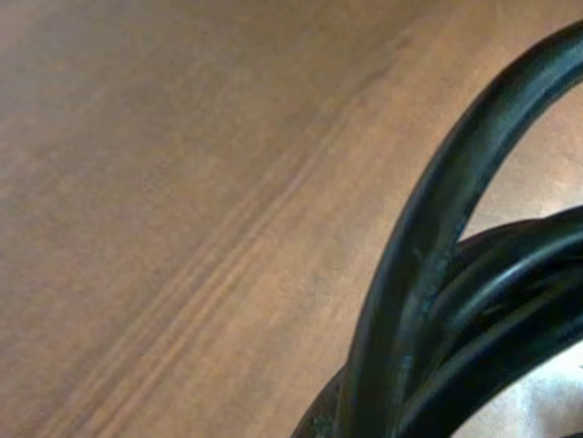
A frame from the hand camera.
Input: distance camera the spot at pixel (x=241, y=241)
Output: 39.4 cm
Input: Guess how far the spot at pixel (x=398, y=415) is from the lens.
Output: 6.9 cm
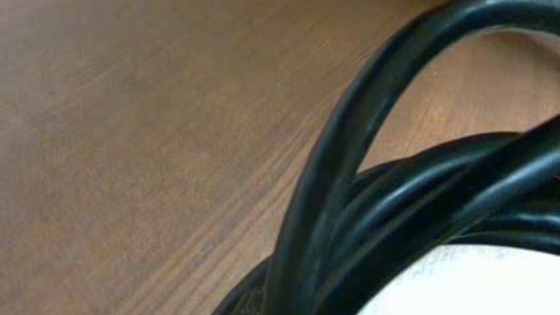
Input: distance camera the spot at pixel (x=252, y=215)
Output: 32.8 cm
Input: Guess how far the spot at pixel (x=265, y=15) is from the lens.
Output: 50.3 cm
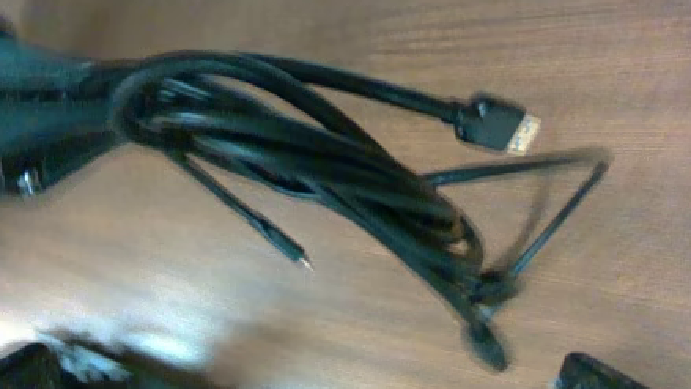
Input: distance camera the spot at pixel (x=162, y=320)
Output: 53.1 cm
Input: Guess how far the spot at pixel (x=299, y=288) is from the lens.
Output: 45.2 cm
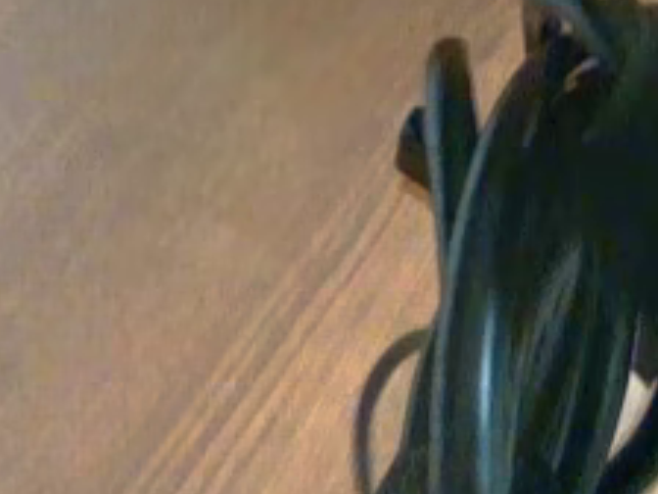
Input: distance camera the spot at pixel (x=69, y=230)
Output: 49.2 cm
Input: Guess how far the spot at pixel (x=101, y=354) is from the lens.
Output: 45.2 cm
